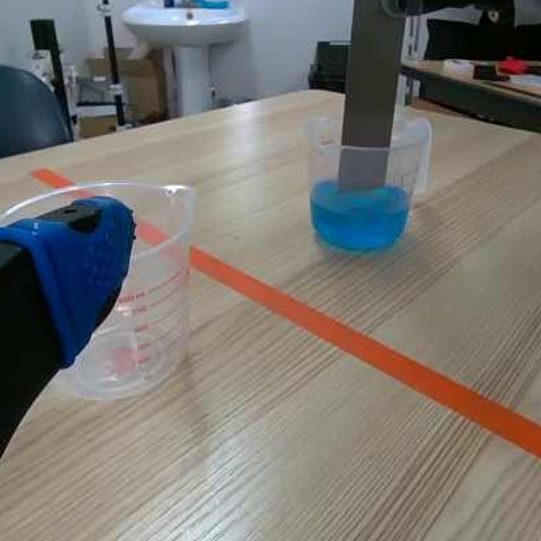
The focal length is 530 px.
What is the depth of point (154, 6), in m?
2.542
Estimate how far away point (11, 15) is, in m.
2.114
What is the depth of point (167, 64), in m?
2.557
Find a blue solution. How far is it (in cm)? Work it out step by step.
Location: (362, 221)
Endpoints: (311, 212), (405, 220)
Size in the image = sqrt((405 - 311)**2 + (220 - 212)**2) = 94 px
Physical size ~ 7.2 cm
Distance = focal length * physical size / size in the image = 530 * 7.2 / 94 = 40.6 cm
